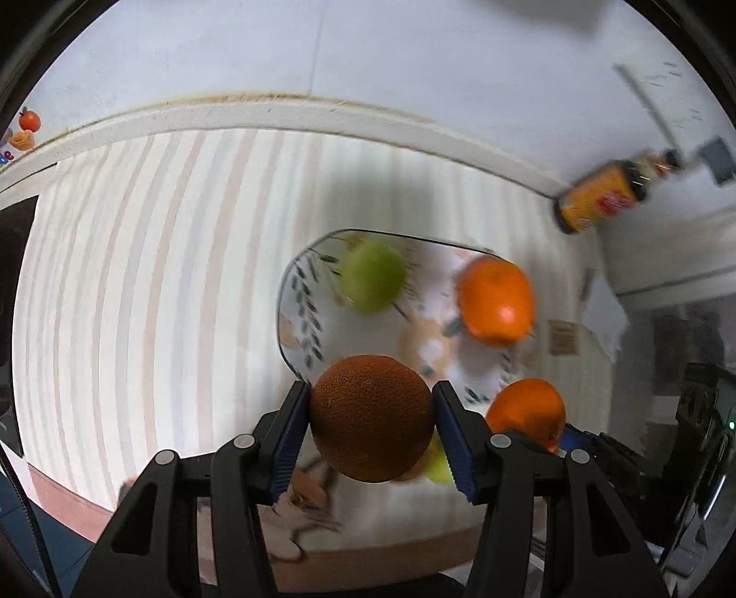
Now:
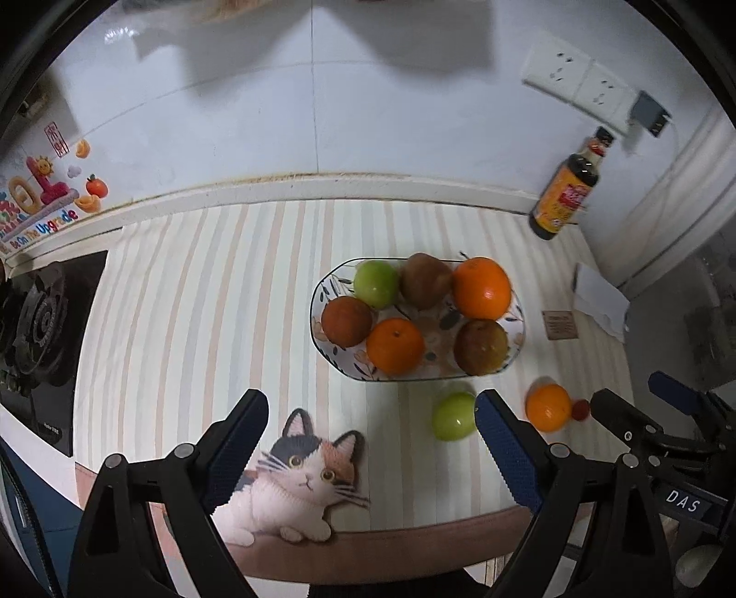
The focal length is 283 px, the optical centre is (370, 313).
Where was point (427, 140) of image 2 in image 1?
[470, 85]
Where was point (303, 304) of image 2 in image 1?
[268, 282]
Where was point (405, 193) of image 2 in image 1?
[419, 143]
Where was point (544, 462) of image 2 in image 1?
on the gripper
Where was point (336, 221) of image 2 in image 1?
[324, 167]
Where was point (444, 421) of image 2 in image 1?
[436, 458]
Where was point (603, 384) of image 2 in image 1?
[588, 406]
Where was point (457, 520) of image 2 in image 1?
[429, 538]
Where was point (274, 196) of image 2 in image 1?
[243, 122]
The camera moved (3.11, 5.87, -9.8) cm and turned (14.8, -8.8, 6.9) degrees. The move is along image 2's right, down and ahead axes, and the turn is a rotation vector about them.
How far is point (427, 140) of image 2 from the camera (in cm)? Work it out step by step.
Match in image 1: (470, 85)
Lens distortion: too large to triangulate
Estimated depth ≈ 34.1 cm
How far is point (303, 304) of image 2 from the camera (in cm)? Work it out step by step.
Match in image 1: (268, 282)
Lens distortion: small
Corrected for the turn = (268, 282) rotated by (-14.8, 8.8, -6.9) degrees = (316, 365)
Parallax in y = 365 - 304 = 61 px
Pixels from centre = 365 - 313 = 52 px
Depth = (focal length · move down - pixels from centre · move ahead) / parallax = (283 · 5.87 - 52 · (-9.8)) / 61 = (1661.21 - (-509.6)) / 61 = 2170.81 / 61 = 35.6 cm
